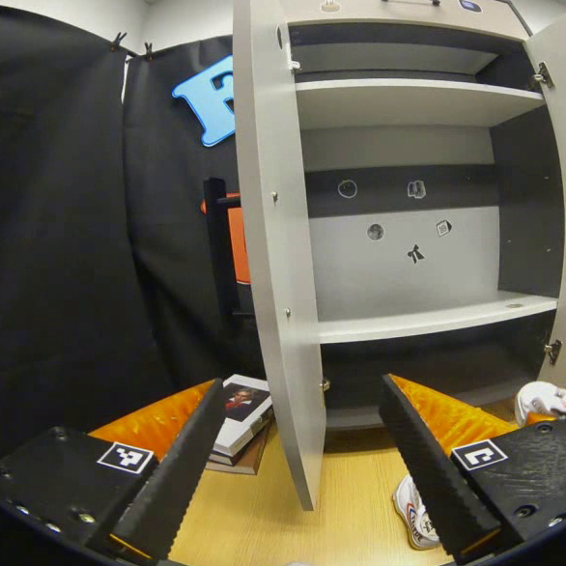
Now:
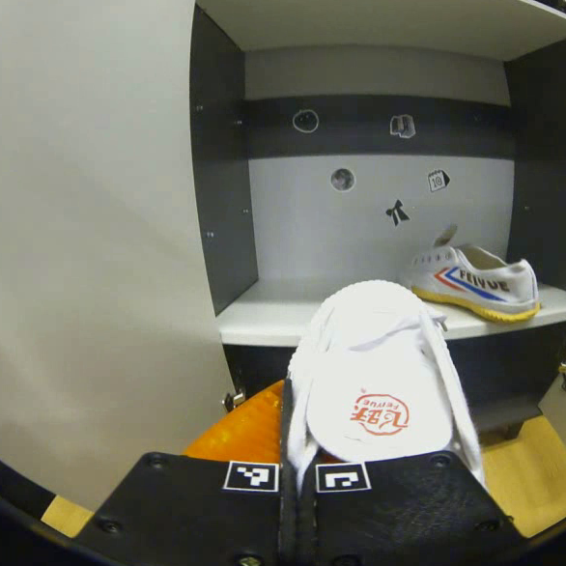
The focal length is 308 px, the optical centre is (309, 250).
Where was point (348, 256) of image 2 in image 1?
[383, 287]
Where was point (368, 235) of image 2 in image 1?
[396, 271]
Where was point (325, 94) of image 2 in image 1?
[361, 167]
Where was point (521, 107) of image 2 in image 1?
[501, 164]
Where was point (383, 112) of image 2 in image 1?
[402, 179]
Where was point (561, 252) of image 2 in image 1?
[534, 269]
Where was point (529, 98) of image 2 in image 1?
[507, 157]
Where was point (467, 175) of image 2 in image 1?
[464, 221]
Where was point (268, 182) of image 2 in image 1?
[322, 236]
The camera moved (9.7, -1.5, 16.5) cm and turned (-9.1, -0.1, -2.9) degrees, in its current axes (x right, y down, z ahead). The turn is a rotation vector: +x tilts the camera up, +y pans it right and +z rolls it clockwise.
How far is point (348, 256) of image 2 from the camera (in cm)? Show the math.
In image 1: (383, 287)
Lens distortion: too large to triangulate
Depth by eye ≈ 50.7 cm
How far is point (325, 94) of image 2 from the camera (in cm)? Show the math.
In image 1: (361, 167)
Lens distortion: too large to triangulate
Depth by eye ≈ 41.7 cm
